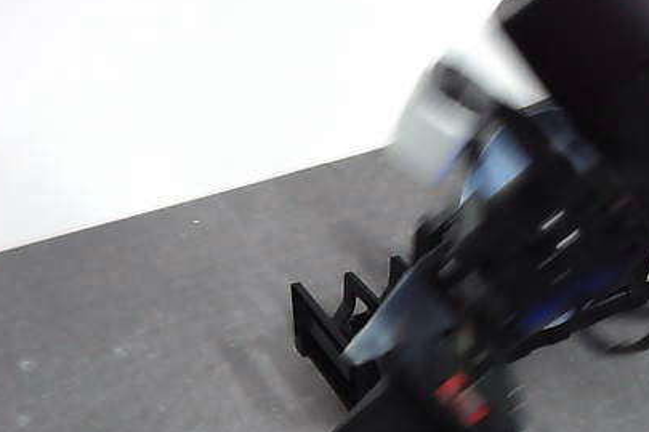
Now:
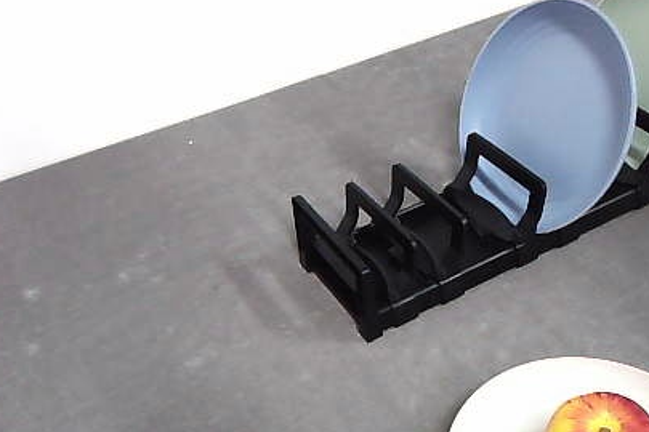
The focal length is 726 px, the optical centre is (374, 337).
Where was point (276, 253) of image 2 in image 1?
[272, 336]
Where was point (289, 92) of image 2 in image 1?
[295, 177]
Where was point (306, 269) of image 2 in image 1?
[301, 353]
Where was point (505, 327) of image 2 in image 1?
hidden
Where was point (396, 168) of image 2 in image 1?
[394, 260]
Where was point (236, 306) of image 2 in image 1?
[229, 387]
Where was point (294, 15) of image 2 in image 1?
[304, 107]
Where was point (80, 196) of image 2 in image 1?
[84, 268]
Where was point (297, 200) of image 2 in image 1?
[296, 287]
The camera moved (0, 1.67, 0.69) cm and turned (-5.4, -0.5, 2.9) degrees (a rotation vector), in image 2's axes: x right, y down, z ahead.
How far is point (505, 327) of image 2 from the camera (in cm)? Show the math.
In image 1: hidden, so can't triangulate
Depth ≈ 61.1 cm
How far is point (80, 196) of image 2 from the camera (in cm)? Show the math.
In image 1: (84, 268)
Lens distortion: small
Without the rotation = (84, 268) rotated by (5.4, 0.5, -2.9) degrees = (83, 213)
Parallax in y = 213 − 196 = 17 px
Pixels from centre = 213 − 337 = -124 px
Depth = (focal length × move down − pixels from centre × move ahead) / parallax = (726 × 1.67 − (-124) × 0.69) / 17 = (1212.42 − (-85.56)) / 17 = 1297.98 / 17 = 76.4 cm
